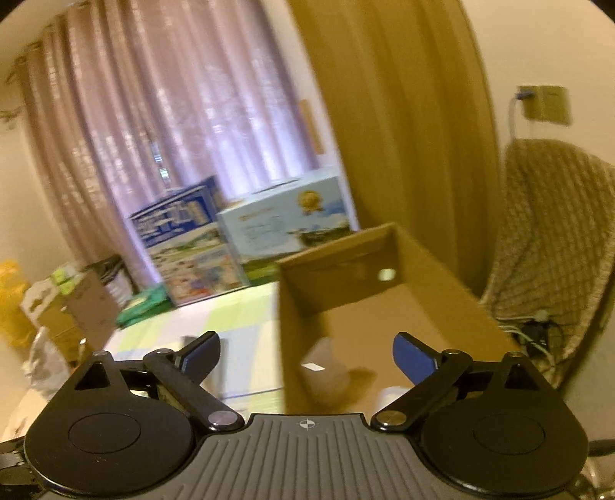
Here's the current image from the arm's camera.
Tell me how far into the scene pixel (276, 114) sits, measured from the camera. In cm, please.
132.7 cm

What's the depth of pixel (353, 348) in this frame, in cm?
43.9 cm

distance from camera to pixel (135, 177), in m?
1.422 m

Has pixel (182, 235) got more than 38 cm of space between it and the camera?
Yes

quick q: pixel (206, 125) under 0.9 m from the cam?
No

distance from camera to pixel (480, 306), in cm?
24.9 cm

